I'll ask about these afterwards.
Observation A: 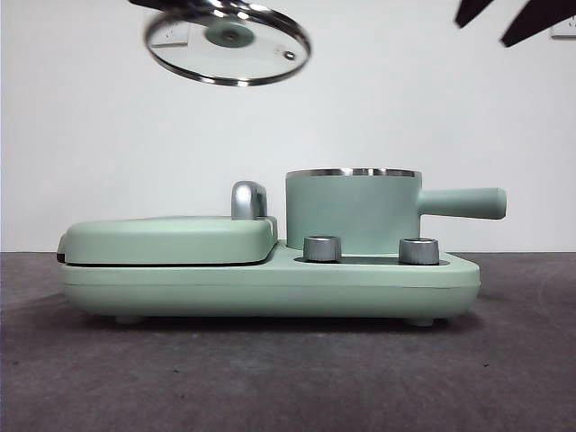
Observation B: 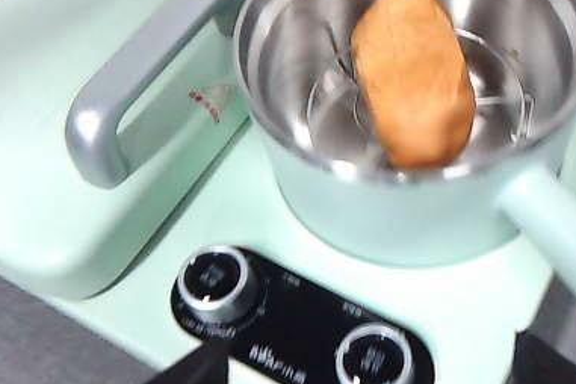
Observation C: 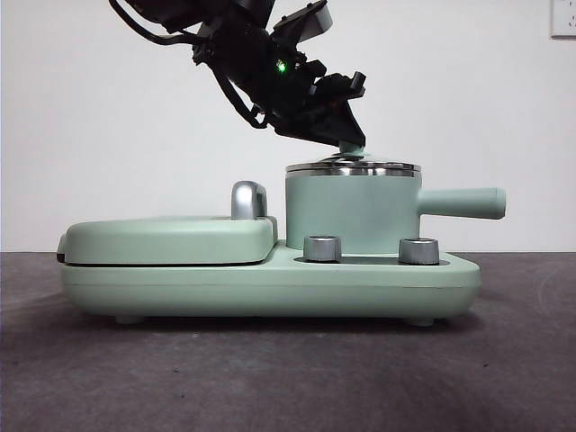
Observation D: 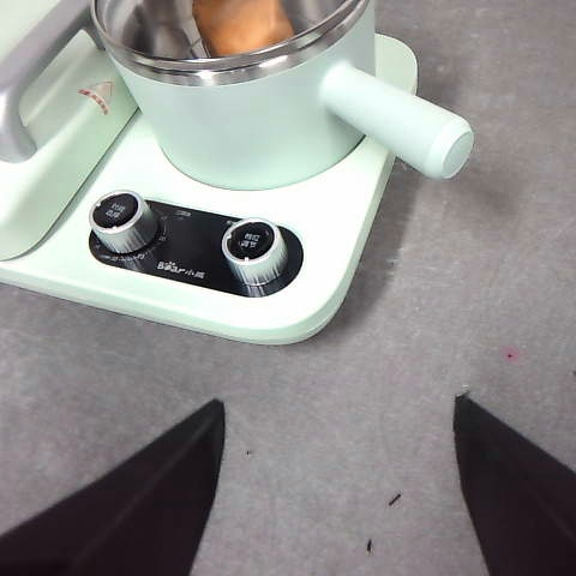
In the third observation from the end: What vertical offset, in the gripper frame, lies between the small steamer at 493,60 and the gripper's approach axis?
Just 0.4 inches up.
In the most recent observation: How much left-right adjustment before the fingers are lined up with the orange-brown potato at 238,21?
About 2.1 inches to the left, I think.
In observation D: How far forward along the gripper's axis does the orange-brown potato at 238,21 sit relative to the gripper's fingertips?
Approx. 8.9 inches.
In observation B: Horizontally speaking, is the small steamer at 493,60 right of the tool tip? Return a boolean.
True
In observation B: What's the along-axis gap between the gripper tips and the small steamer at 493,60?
About 9.4 inches.
